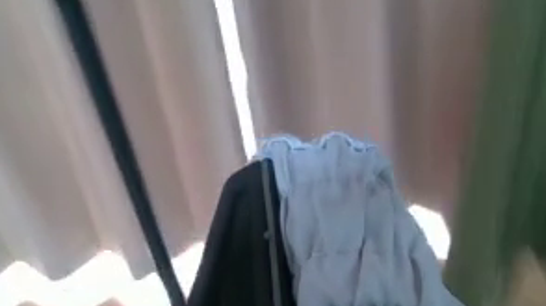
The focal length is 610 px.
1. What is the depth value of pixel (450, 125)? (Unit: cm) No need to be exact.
Looks like 97 cm.
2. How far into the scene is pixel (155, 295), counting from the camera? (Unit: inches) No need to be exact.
Maybe 46 in.
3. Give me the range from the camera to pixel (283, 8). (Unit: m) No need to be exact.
Approximately 0.84 m.
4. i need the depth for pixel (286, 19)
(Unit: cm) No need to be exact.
Pixel (286, 19) sits about 85 cm away.
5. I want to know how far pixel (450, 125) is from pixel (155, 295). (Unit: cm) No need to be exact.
roughly 63 cm
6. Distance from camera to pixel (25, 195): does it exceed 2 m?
nope
